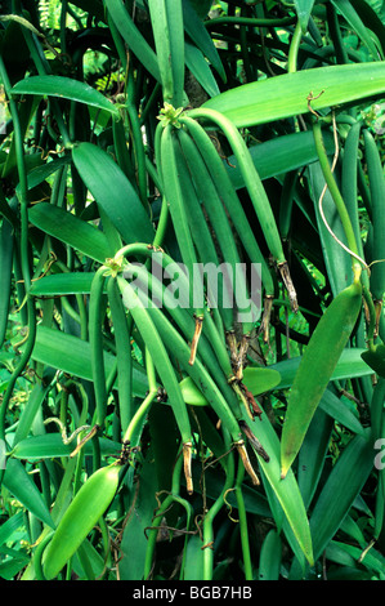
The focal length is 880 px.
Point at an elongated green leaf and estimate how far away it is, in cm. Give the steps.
Position in the image: (317, 369)
Edge pixels: (283, 475), (356, 281)
Apparent span = sqrt((356 - 283)**2 + (475 - 281)**2) = 207 px
Real span ~ 17.1 cm
Depth = focal length * real span / apparent span = 880 * 17.1 / 207 = 72.7 cm
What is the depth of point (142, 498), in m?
0.953
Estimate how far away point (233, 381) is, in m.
0.755
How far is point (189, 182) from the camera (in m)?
0.735
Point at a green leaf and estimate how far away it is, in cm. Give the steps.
Position in the image: (281, 486)
Edge pixels: (258, 420), (312, 561)
Apparent span = sqrt((312 - 258)**2 + (561 - 420)**2) = 151 px
Real span ~ 13.3 cm
Depth = focal length * real span / apparent span = 880 * 13.3 / 151 = 77.5 cm
